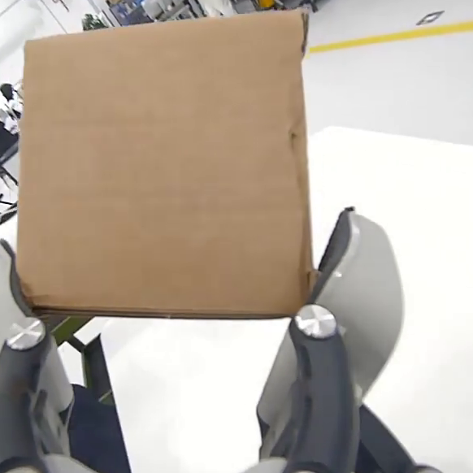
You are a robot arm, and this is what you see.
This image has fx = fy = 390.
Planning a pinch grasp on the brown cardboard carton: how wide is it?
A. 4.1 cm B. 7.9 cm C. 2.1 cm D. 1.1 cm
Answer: B. 7.9 cm
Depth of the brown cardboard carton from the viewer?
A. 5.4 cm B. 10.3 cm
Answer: B. 10.3 cm
